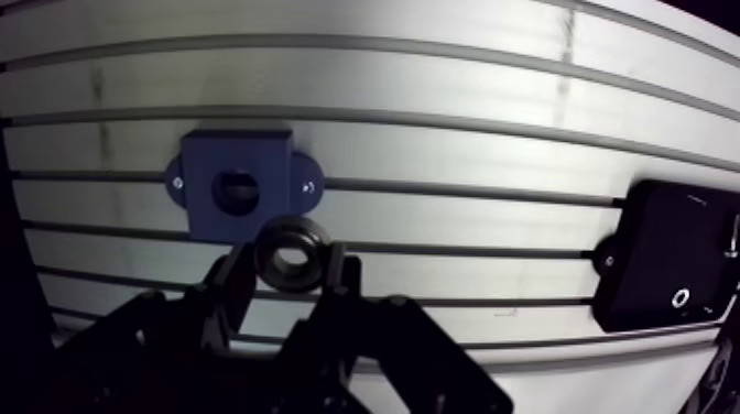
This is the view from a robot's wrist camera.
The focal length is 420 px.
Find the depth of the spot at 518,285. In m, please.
I'd estimate 0.34 metres.
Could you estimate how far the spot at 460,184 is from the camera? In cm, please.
That's 30 centimetres.
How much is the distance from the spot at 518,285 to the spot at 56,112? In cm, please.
Best guess: 42 centimetres.
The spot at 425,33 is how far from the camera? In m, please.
The spot at 425,33 sits about 0.26 metres away.
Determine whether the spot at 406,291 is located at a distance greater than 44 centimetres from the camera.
no
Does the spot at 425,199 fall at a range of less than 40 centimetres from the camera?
yes
